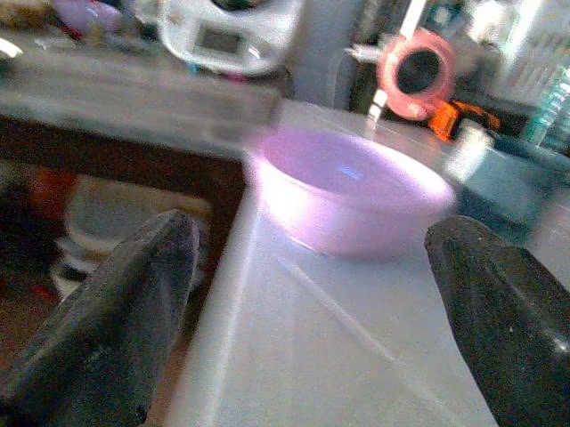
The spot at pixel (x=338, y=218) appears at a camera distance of 21.2 centimeters.
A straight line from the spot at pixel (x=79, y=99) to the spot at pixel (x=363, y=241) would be 42.6 centimeters long.
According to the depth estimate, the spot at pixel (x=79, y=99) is 46.2 centimeters from the camera.
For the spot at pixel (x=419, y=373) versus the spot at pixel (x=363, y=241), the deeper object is the spot at pixel (x=363, y=241).
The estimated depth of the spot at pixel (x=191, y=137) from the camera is 42.7 centimeters.
